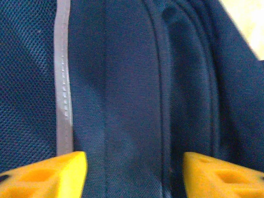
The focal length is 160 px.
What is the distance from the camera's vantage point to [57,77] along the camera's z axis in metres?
0.092

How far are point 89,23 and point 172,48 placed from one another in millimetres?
52

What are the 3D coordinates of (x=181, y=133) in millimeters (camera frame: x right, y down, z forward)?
(29, 20, 96)

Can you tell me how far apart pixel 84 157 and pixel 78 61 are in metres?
0.054

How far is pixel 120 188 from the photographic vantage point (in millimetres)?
92

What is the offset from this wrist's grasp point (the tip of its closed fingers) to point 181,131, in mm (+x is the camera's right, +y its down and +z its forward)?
(28, -11, 0)

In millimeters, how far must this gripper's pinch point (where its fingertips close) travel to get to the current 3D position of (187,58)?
63

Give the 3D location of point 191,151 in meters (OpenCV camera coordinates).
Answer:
(0.035, 0.031, 0.096)

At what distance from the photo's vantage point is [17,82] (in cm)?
9.5

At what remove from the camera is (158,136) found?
8.6 cm

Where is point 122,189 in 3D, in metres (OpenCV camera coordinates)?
(-0.005, 0.052, 0.092)

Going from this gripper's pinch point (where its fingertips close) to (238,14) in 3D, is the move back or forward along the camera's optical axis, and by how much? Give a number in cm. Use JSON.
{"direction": "forward", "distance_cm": 4.6}

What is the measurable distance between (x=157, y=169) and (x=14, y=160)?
81 millimetres

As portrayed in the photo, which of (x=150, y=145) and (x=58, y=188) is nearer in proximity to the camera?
(x=58, y=188)

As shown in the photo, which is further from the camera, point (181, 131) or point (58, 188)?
point (181, 131)

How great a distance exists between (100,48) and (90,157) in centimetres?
6.2

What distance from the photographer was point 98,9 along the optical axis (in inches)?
3.69

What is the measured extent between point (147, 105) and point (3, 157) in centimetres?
8.7

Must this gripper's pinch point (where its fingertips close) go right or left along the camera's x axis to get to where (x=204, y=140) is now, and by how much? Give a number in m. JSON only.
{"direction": "right", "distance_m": 0.041}

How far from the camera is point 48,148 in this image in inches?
3.61

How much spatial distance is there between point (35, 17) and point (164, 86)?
0.283 feet

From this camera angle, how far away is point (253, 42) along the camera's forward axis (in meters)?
0.137

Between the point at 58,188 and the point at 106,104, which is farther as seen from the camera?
the point at 106,104

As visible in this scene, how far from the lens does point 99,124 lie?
0.090 metres

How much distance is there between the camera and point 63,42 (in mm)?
94
